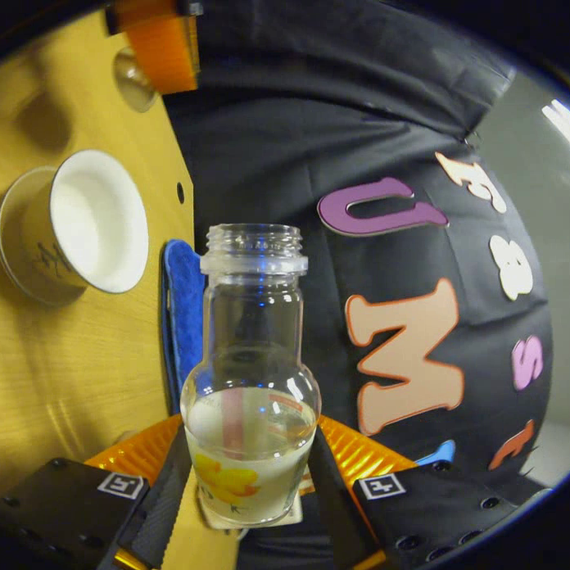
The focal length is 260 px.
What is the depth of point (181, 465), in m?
0.094
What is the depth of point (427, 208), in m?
0.538
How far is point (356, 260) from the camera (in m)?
0.606
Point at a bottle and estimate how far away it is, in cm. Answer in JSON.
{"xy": [249, 390], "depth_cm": 9.3}
